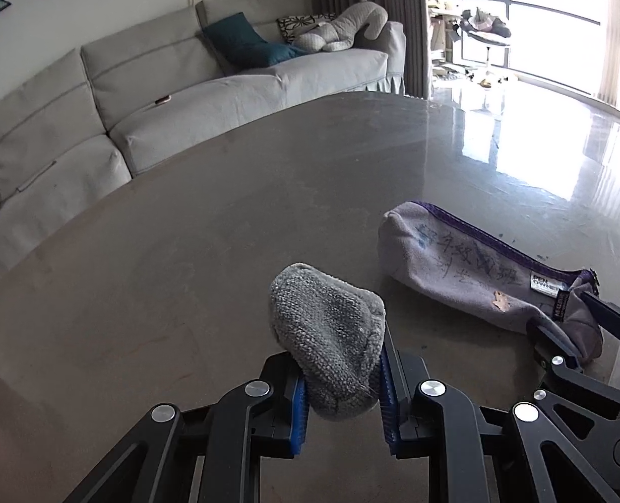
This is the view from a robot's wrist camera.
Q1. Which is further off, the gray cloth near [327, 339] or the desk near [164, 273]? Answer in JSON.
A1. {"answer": "desk"}

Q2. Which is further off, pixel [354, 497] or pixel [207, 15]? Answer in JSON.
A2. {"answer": "pixel [207, 15]"}

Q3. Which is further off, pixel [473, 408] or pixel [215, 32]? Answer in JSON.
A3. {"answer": "pixel [215, 32]"}

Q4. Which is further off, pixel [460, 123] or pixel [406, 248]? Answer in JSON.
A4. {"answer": "pixel [460, 123]"}

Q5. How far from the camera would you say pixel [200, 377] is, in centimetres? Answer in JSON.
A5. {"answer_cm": 20.3}

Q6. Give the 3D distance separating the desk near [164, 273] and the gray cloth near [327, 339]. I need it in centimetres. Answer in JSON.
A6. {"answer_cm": 25.9}

